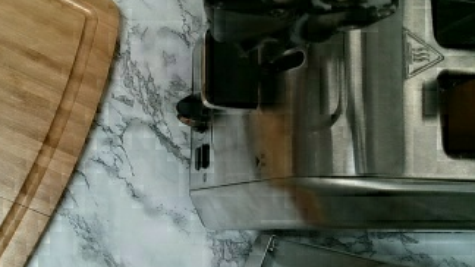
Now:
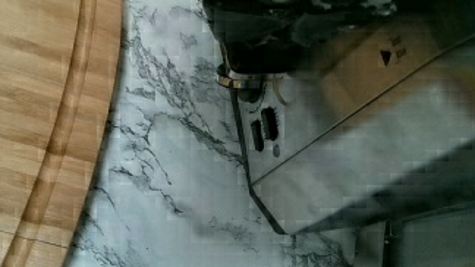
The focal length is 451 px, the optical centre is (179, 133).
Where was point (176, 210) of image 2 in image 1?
[134, 195]
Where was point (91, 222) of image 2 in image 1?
[70, 196]
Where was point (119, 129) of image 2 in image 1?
[101, 127]
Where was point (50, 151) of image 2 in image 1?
[46, 143]
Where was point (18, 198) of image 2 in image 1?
[18, 177]
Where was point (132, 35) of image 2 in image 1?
[124, 49]
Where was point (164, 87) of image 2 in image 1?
[142, 97]
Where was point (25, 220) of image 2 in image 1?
[22, 193]
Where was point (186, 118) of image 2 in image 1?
[155, 124]
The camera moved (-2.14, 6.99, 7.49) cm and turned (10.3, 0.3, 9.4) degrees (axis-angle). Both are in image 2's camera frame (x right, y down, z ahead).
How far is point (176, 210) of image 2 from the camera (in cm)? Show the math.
Match in image 1: (134, 195)
Lens distortion: small
With the camera's turn undone = (134, 195) rotated by (-10.3, -0.3, -9.4) degrees = (148, 287)
Disparity in y = 287 - 210 = 77 px
Pixels from centre = 287 - 133 = 154 px
Depth = (focal length * move down - pixels from centre * move ahead) / disparity = (451 * 6.99 - 154 * 7.49) / 77 = (3152.49 - 1153.46) / 77 = 1999.03 / 77 = 26.0 cm
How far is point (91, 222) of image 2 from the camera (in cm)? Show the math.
Match in image 1: (70, 196)
Lens distortion: small
With the camera's turn undone = (70, 196) rotated by (-10.3, -0.3, -9.4) degrees = (82, 300)
Disparity in y = 300 - 222 = 78 px
Pixels from centre = 300 - 133 = 167 px
Depth = (focal length * move down - pixels from centre * move ahead) / disparity = (451 * 6.99 - 167 * 7.49) / 78 = (3152.49 - 1250.83) / 78 = 1901.66 / 78 = 24.4 cm
